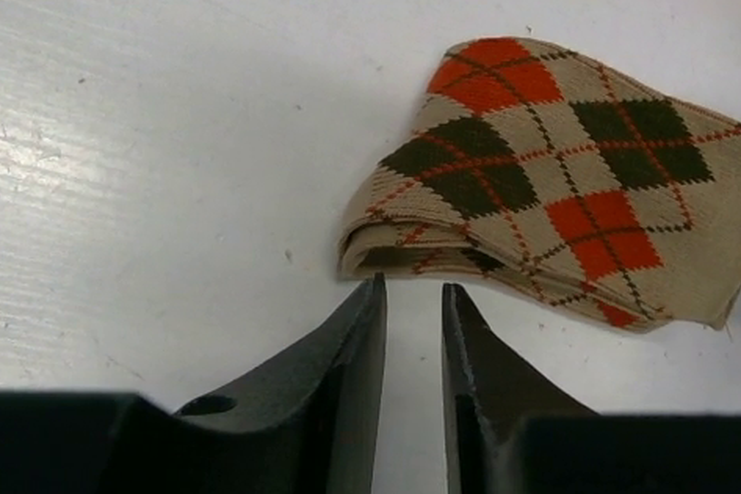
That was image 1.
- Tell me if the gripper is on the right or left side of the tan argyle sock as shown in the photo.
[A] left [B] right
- [A]
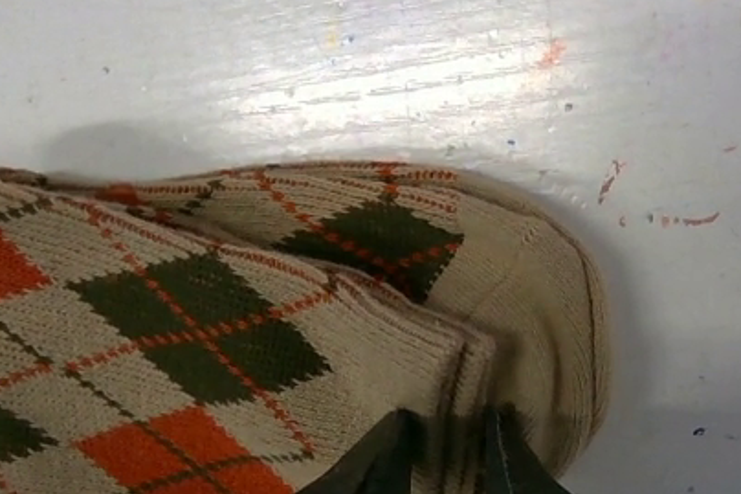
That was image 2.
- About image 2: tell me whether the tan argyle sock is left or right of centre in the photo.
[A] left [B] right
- [A]
